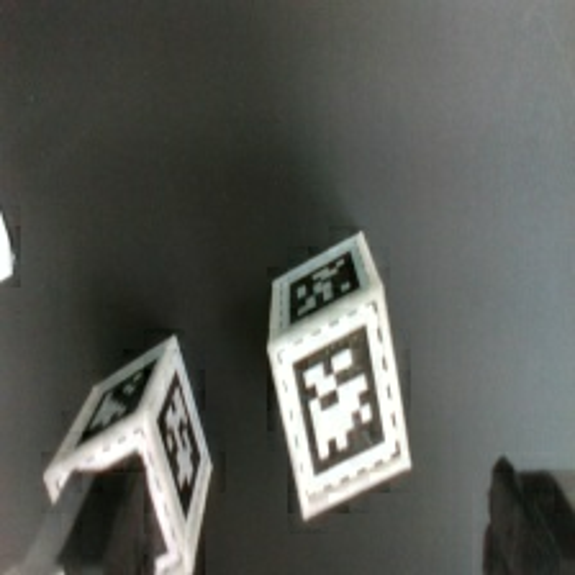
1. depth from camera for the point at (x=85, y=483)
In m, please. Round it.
0.08 meters
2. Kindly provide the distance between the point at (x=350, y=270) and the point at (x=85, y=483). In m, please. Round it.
0.07 meters
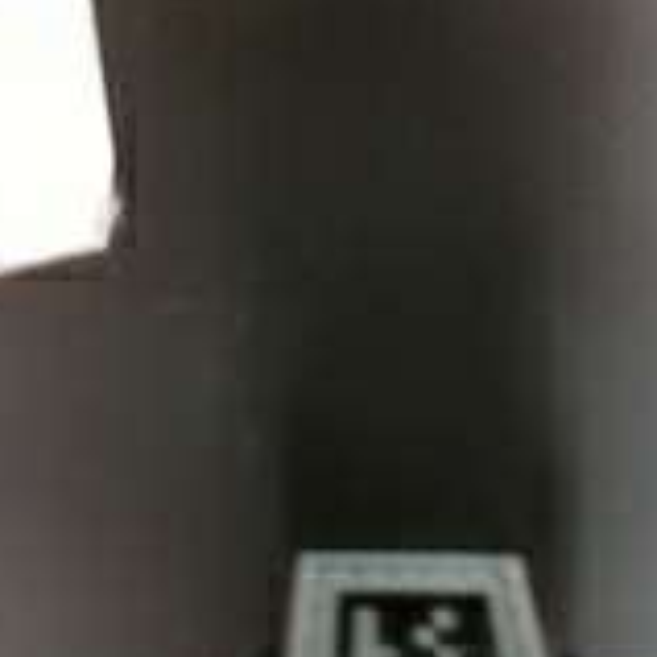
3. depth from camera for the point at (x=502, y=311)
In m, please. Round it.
0.08 meters
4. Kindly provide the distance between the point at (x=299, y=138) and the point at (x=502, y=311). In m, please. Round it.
0.03 meters
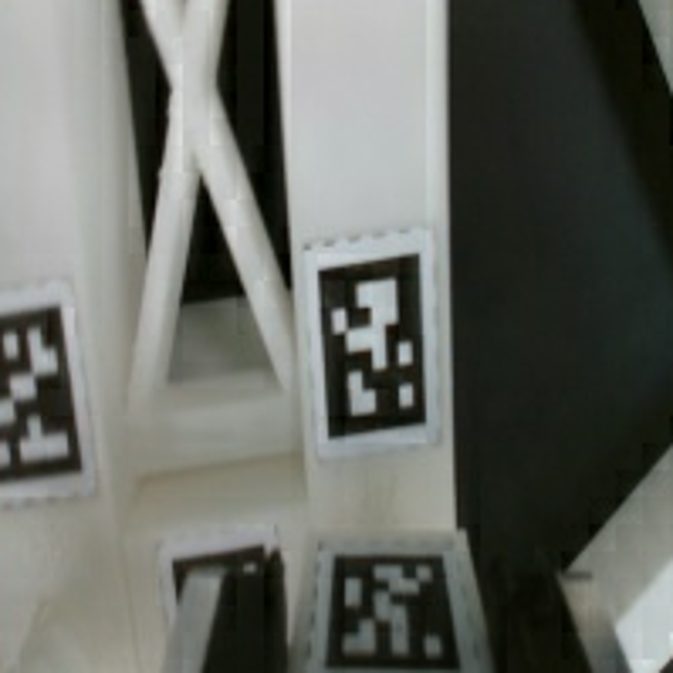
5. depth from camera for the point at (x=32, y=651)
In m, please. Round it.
0.12 meters
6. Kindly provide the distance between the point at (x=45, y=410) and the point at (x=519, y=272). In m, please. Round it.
0.16 meters
